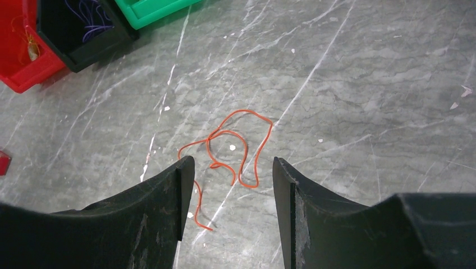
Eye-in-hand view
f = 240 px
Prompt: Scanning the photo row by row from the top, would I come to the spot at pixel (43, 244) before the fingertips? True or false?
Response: False.

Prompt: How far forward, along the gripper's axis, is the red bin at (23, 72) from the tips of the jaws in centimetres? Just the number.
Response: 24.8

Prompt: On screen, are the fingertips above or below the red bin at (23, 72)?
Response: Below.

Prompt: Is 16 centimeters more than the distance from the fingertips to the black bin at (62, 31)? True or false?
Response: False.

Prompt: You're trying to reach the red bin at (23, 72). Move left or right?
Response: left

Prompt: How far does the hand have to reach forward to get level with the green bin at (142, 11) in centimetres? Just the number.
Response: 25.3

